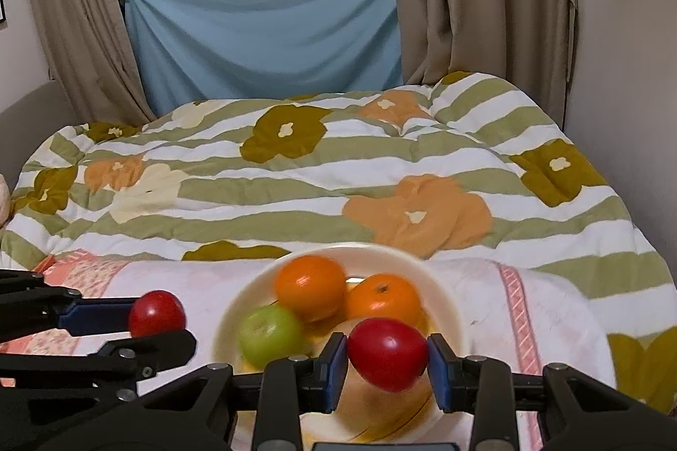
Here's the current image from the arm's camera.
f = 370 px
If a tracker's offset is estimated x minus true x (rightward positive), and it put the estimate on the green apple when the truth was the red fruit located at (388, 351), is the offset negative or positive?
Negative
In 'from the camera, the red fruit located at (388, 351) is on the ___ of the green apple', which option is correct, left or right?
Right
